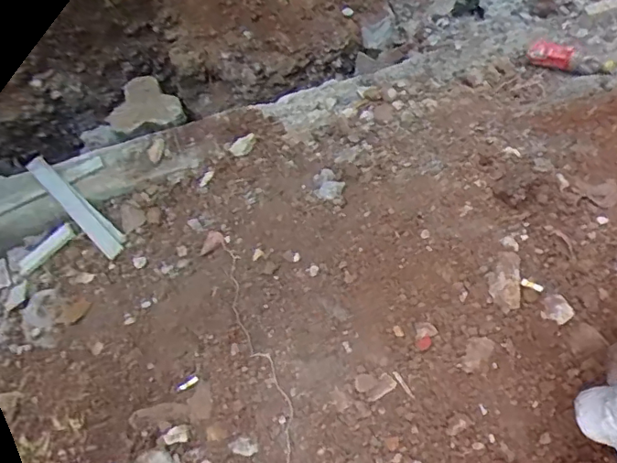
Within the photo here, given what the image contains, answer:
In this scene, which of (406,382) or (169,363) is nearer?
(406,382)

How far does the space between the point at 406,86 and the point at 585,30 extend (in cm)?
44.5

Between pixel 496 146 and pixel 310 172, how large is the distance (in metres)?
0.398

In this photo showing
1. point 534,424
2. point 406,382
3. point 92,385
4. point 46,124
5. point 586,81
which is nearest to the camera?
point 534,424

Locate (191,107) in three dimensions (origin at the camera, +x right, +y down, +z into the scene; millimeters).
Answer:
(-313, -333, 1486)

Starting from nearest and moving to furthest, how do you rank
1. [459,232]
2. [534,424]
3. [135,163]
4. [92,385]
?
[534,424] → [459,232] → [92,385] → [135,163]

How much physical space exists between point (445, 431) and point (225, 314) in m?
0.446

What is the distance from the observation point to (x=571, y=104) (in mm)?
1096

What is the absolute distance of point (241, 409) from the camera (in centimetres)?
82.7

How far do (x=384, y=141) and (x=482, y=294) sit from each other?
1.649 feet

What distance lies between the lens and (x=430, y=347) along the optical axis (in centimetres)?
79.8

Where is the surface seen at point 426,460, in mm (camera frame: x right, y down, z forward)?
(150, 293, 707)

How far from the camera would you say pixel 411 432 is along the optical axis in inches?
28.74

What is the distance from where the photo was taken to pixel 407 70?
1.384 metres

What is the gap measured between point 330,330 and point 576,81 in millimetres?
823

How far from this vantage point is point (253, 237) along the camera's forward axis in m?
1.136

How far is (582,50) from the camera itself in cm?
129.0

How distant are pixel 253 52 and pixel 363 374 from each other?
93.2cm

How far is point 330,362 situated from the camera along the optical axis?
82.6 cm

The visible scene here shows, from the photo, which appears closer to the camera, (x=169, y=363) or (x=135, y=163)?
(x=169, y=363)

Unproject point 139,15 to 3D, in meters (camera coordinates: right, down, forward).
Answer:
(-0.423, -0.542, 1.386)

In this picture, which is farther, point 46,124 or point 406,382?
point 46,124

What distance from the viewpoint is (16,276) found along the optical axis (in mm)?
1322
